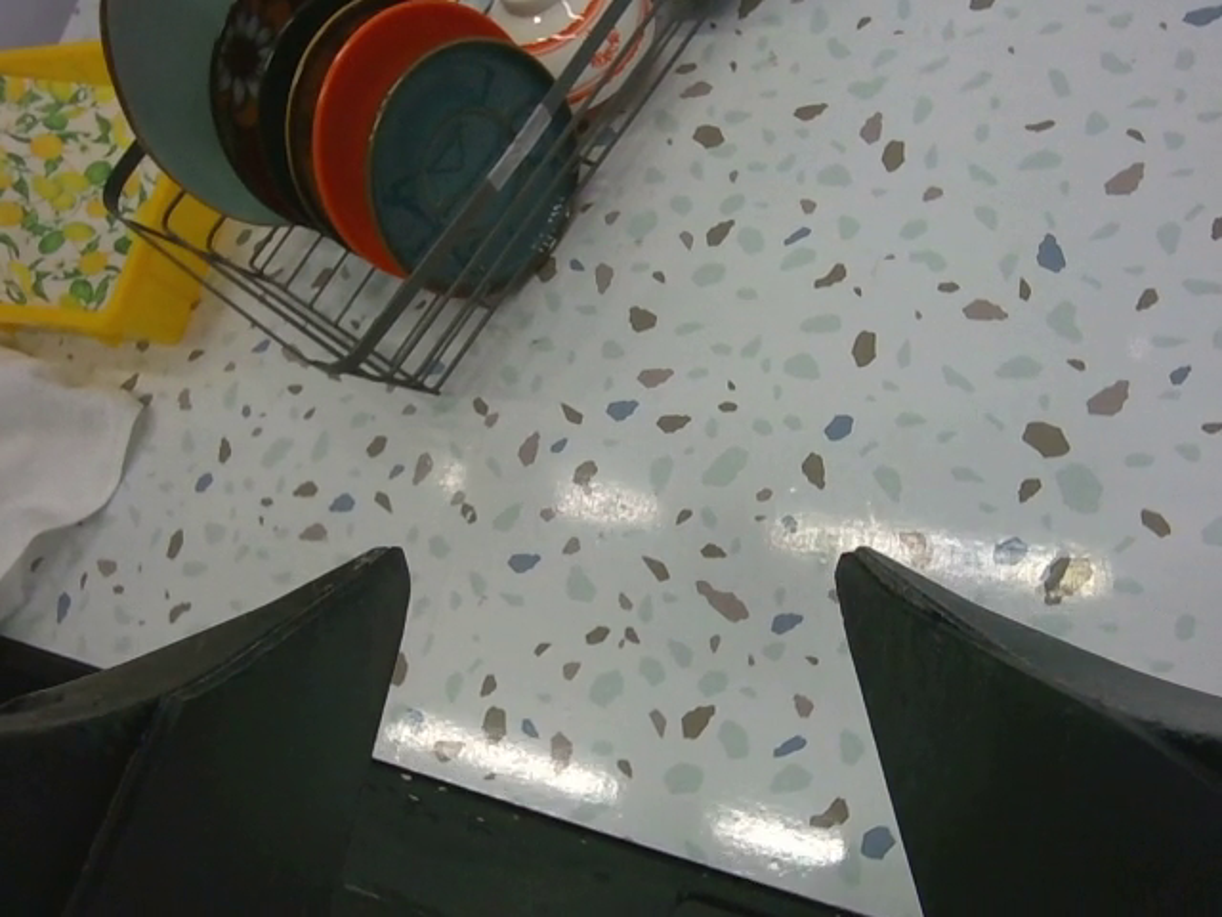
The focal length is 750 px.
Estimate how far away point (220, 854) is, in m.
0.08
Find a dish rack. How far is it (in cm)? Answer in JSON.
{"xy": [350, 319], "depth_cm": 51.6}
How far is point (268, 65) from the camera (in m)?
0.39
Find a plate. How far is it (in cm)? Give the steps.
Location: (455, 113)
Endpoints: (472, 41), (472, 287)
Size in the image = 287 - 41 = 246 px
Real size ≈ 12.8 cm
Depth = focal length * real size / size in the image = 750 * 12.8 / 246 = 39.0 cm
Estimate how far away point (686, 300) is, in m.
0.44
